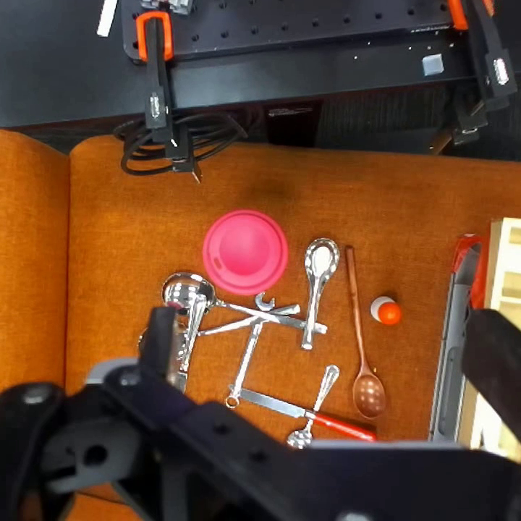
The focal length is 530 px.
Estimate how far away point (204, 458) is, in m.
0.086
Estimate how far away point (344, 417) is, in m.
0.739
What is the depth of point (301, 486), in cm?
7.6
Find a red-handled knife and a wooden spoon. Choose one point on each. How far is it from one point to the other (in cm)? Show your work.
Red-handled knife: at (285, 407), depth ≈ 75.0 cm
Wooden spoon: at (368, 393), depth ≈ 71.9 cm
Gap across the image ≈ 11.3 cm
Depth gap = 75.0 - 71.9 = 3.1 cm
Total distance = √(gap across the image² + depth gap²) = √(11.3² + 3.1²) = 11.7 cm
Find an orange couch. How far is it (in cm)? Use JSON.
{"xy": [40, 241], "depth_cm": 75.8}
